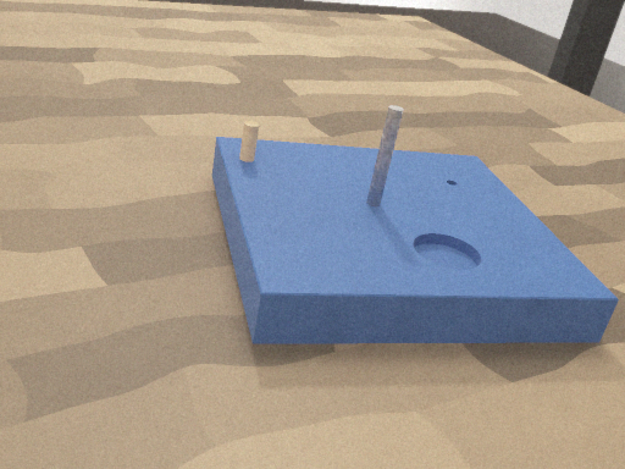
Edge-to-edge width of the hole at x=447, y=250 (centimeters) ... 2.6
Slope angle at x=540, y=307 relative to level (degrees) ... 90
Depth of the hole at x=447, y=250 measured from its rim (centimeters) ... 0.5
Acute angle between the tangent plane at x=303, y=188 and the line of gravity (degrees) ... 90
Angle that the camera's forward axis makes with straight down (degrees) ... 62
